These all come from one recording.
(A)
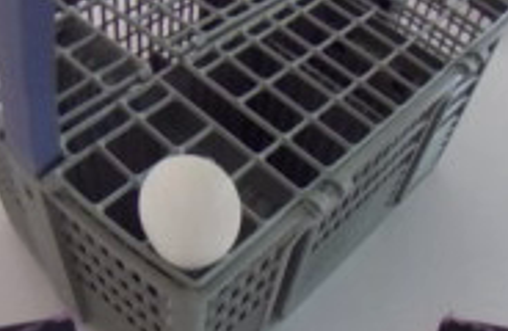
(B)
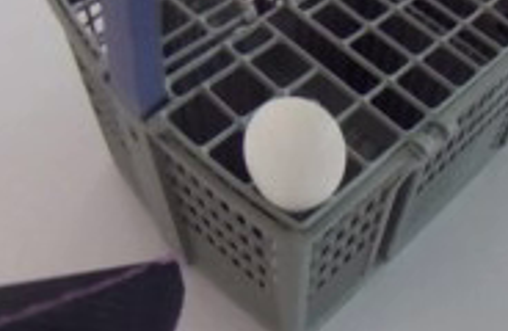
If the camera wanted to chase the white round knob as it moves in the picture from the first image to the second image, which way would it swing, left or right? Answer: right
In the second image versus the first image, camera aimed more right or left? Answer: left
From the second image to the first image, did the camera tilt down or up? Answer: up
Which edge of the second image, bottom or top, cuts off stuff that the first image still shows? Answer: top
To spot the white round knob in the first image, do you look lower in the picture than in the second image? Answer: yes
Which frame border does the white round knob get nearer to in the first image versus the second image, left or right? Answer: left
